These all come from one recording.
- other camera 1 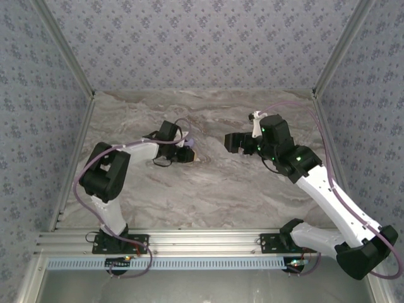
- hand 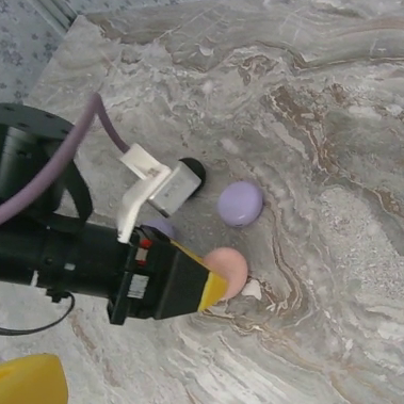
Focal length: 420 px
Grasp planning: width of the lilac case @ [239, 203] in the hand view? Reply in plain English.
Probably around 4.8 cm.
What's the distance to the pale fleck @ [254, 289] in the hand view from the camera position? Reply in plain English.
Approximately 40.1 cm.
